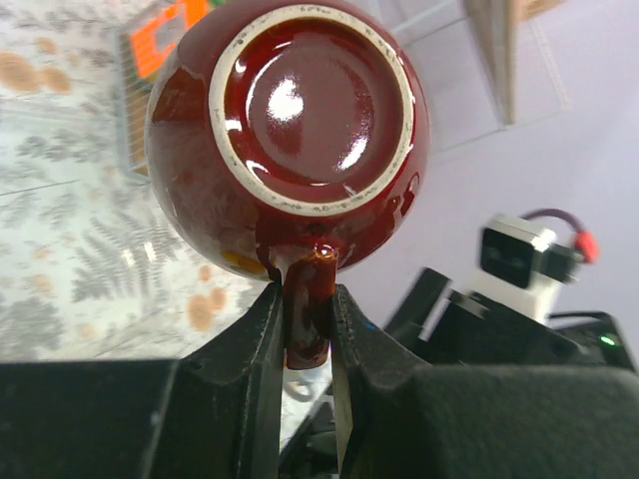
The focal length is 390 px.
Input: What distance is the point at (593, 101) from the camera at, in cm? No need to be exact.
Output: Approximately 63 cm.
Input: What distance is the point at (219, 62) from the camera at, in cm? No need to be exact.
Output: Approximately 10 cm.
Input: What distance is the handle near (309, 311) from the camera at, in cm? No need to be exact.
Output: Approximately 12 cm.
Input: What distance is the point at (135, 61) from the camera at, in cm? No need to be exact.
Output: Approximately 47 cm.
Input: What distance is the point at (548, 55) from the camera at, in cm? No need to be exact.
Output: Approximately 64 cm.
